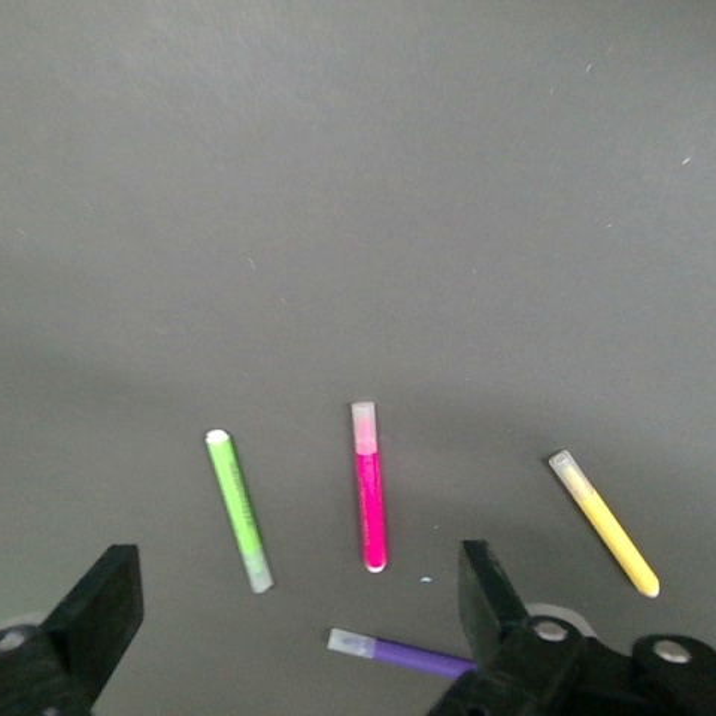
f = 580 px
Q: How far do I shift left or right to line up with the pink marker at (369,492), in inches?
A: It comes to 1.3 in to the right.
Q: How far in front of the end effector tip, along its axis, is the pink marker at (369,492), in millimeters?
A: 248 mm more.
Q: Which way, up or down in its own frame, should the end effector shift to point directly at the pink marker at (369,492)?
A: It's down.
